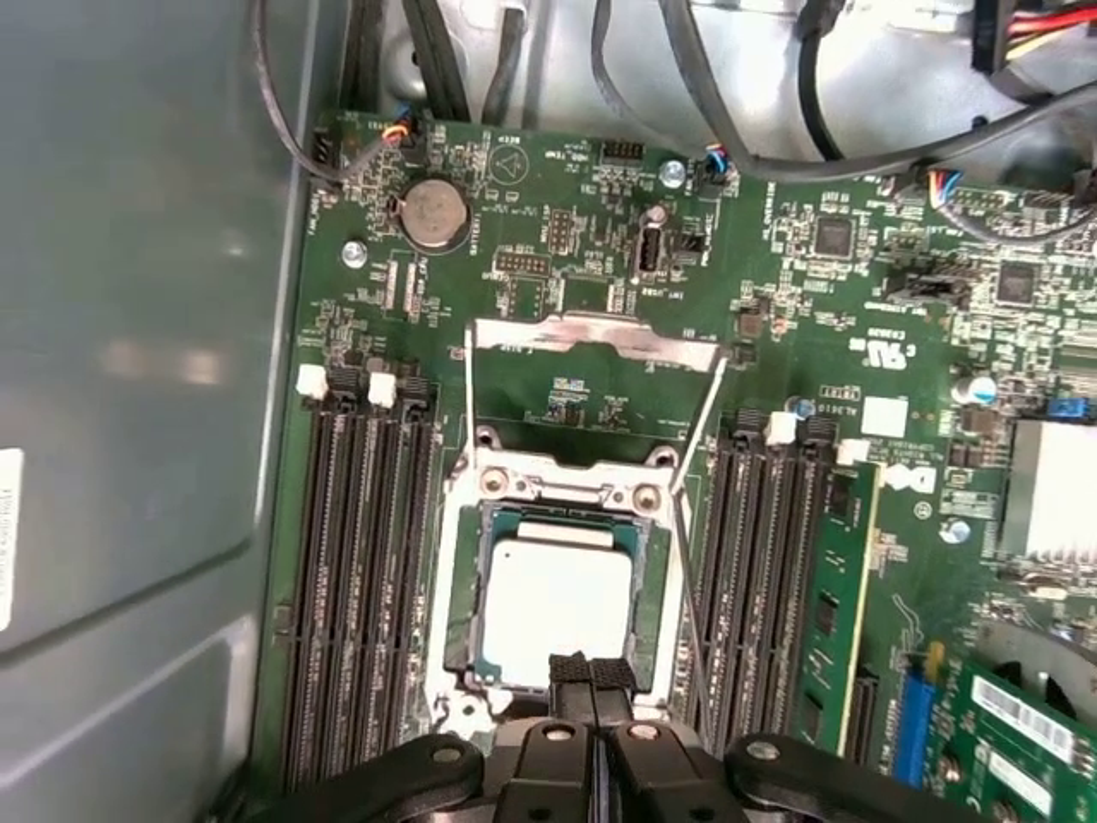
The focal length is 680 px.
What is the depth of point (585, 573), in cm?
20.3
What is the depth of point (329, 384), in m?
0.201
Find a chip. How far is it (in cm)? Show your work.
Position in the image: (832, 230)
Opposite edges: (832, 257), (836, 216)
Apparent size = sqrt((836 - 832)^2 + (257 - 216)^2) = 41 px
True size ≈ 1.3 cm
Depth = focal length * true size / apparent size = 680 * 1.3 / 41 = 21.6 cm
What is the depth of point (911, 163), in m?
0.199
